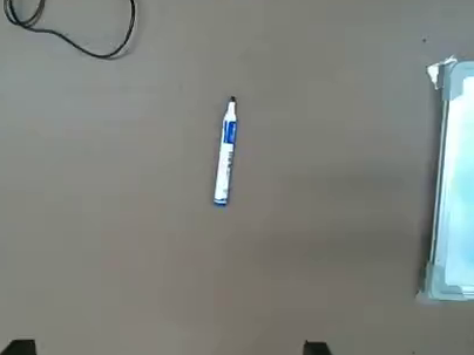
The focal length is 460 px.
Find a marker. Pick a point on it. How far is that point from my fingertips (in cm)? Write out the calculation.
Where the fingertips would meet: at (172, 348), depth ≈ 15.6 cm
Marker: at (230, 118), depth ≈ 56.4 cm
Ahead = object depth - fingertip depth = 56.4 - 15.6 = 40.8 cm
Right of the fingertips ≈ 5.0 cm
Down from the fingertips ≈ -15.2 cm
Total distance = √(ahead² + right² + down²) = √(40.8² + 5.0² + (-15.2)²) = 43.8 cm
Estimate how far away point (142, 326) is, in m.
0.619
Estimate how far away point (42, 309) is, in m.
0.624
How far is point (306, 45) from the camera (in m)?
0.554
